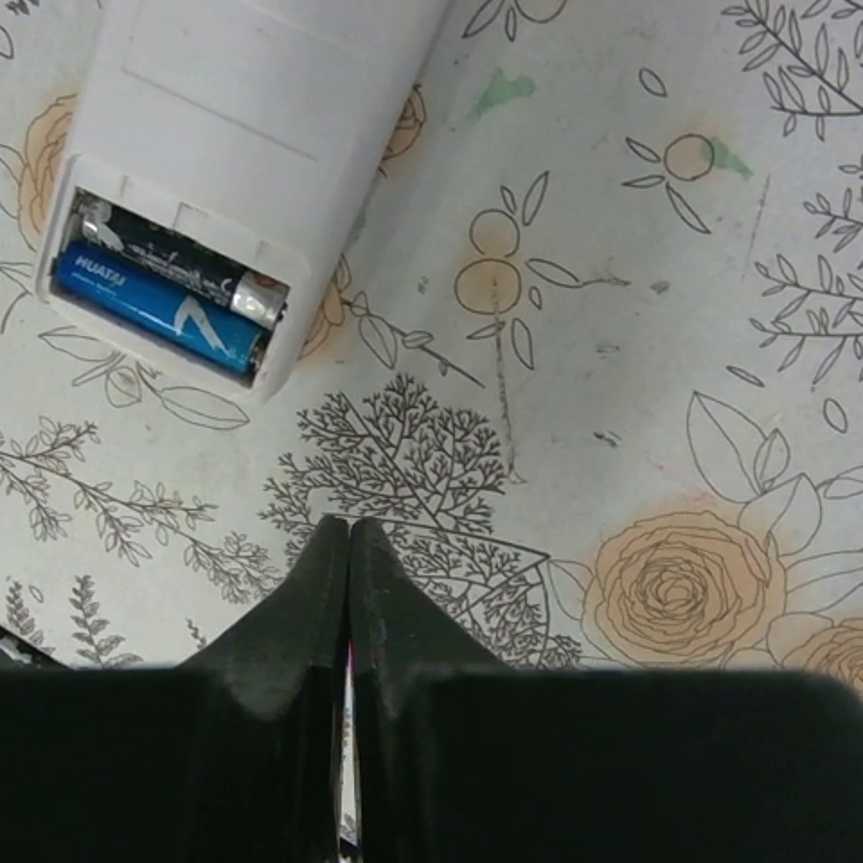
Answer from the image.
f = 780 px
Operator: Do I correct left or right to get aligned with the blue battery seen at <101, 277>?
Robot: left
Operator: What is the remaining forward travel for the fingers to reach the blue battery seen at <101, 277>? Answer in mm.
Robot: 39 mm
